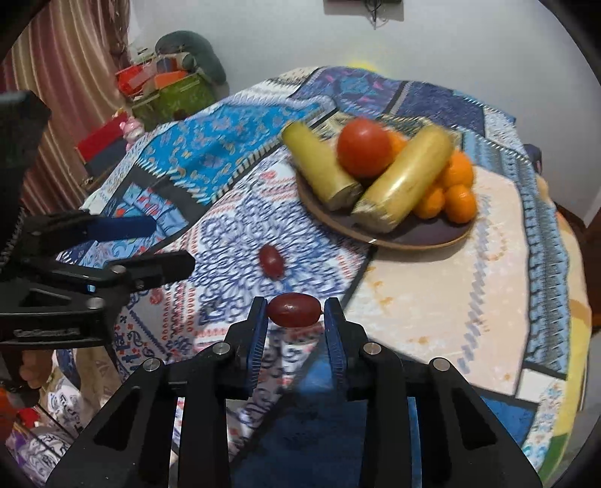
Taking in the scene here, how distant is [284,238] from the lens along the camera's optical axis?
201 millimetres

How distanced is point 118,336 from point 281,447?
0.475 feet

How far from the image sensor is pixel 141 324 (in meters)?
0.15

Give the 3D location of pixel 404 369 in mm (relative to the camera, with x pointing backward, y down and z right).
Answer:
(-65, 41, 38)

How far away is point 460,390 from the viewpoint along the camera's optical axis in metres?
0.05

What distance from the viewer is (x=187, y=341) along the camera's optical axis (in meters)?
0.14

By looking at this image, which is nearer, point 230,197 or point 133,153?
point 230,197

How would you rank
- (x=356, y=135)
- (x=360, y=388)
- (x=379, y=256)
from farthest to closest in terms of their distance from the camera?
(x=379, y=256) → (x=356, y=135) → (x=360, y=388)

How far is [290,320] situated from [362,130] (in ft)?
0.47

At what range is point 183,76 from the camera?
41.00 inches

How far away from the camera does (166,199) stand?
234mm

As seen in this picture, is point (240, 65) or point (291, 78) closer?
point (291, 78)

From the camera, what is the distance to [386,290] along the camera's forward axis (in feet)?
0.51

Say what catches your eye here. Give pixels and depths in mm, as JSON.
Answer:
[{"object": "red grape", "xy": [293, 310], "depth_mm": 115}, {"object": "plate", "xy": [413, 240], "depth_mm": 161}, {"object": "table", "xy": [432, 300], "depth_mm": 147}]

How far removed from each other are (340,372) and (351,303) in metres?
0.09

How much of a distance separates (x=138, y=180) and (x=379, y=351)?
14.40 inches

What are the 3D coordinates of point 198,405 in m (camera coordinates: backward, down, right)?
(-0.050, 0.043, -0.026)

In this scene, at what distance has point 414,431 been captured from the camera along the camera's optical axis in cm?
7.9
